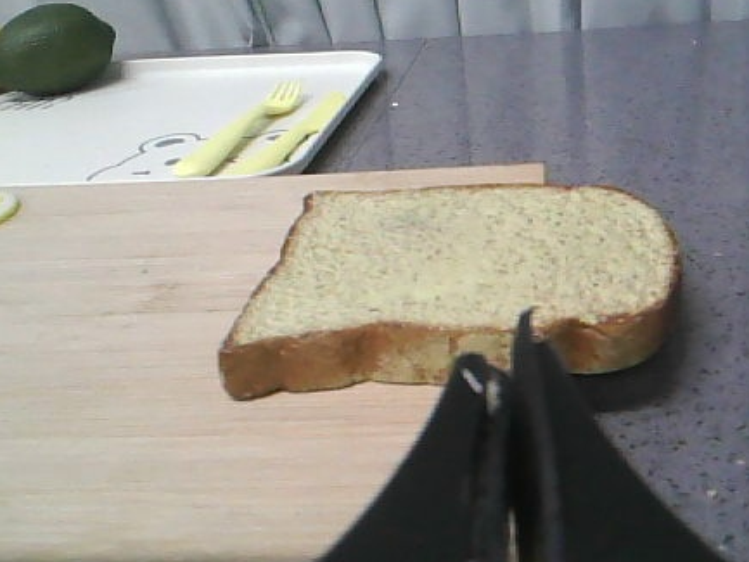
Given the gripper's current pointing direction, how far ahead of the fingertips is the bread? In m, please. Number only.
0.155
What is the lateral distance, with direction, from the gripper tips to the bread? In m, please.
0.038 left
